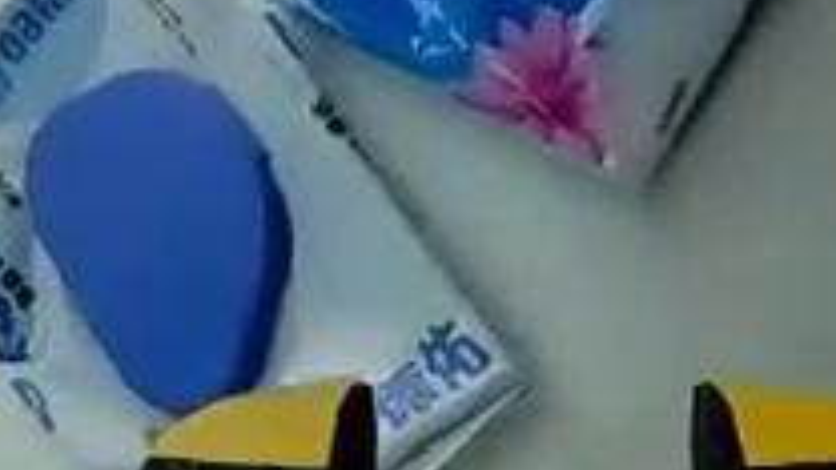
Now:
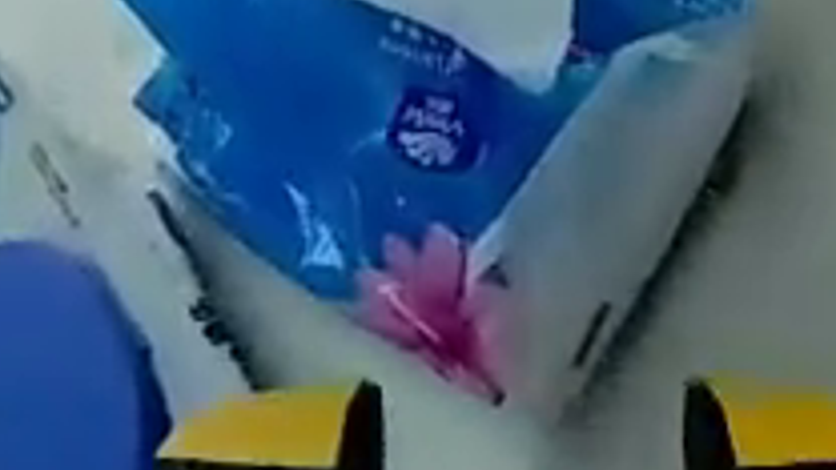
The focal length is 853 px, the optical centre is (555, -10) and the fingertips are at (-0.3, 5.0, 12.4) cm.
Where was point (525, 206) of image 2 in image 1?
out of view
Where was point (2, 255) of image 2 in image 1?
[116, 87]
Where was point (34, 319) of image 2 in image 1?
[151, 142]
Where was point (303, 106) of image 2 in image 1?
out of view
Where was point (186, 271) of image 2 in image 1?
[304, 78]
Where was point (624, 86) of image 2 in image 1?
out of view
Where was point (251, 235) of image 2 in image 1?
[366, 38]
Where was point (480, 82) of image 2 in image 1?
out of view
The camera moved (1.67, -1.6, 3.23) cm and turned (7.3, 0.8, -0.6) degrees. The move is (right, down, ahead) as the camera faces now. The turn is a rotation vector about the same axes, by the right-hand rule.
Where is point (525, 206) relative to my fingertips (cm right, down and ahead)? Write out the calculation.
Match in image 1: out of view, so can't triangulate
Estimated depth ≈ 13.4 cm
Right of the camera = (x - centre x) · depth / focal length = (525 - 555) · 13.4 / 853 = -0.5 cm
Down from the camera = (y - centre y) · depth / focal length = (206 - (-10)) · 13.4 / 853 = 3.4 cm
Offset = (right, down, depth) - fingertips = (-0.5, 3.4, 13.4) - (-0.3, 5.0, 12.4) = (-0.2, -1.6, 1.0) cm
Between the fingers? maybe
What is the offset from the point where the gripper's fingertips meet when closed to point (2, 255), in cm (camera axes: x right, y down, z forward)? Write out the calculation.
Match in image 1: (116, 87)
Lens distortion: too large to triangulate
Estimated depth ≈ 19.0 cm
Right of the camera ≈ -15.2 cm
Down from the camera ≈ 7.3 cm
Offset = (right, down, depth) - fingertips = (-15.2, 7.3, 19.0) - (-0.3, 5.0, 12.4) = (-14.9, 2.3, 6.6) cm
Between the fingers? no
